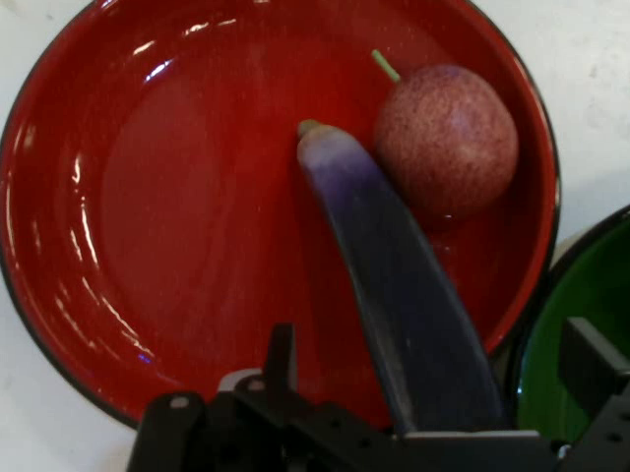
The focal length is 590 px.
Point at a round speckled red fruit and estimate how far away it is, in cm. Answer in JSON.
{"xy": [444, 138], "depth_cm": 23.9}
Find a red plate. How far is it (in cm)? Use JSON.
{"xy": [177, 196], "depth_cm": 28.9}
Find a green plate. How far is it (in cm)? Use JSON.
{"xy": [580, 295], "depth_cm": 25.9}
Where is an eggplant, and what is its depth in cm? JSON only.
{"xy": [395, 265], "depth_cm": 21.1}
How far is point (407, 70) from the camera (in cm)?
30.2
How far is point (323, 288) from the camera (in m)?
0.275
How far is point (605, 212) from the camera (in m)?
0.287
